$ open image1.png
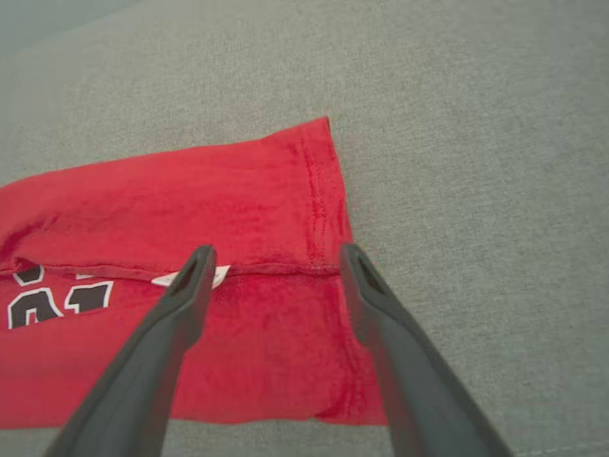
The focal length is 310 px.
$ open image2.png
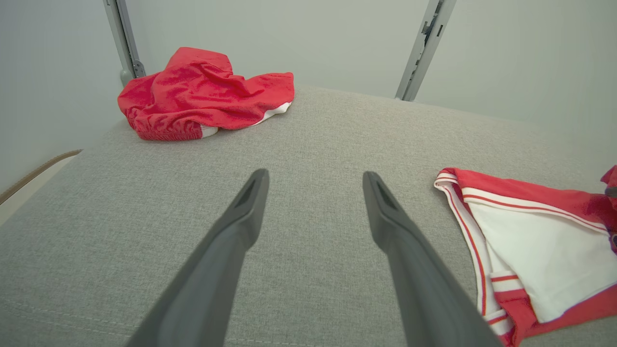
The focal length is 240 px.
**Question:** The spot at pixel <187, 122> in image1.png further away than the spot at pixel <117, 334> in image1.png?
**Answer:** yes

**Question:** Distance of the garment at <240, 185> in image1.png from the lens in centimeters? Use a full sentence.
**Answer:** The scene depth at the garment at <240, 185> in image1.png is 17.2 centimeters.

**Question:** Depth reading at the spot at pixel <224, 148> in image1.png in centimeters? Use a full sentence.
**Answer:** The distance between the lens and the spot at pixel <224, 148> in image1.png is 18.8 centimeters.

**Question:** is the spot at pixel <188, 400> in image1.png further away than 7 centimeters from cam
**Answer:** yes

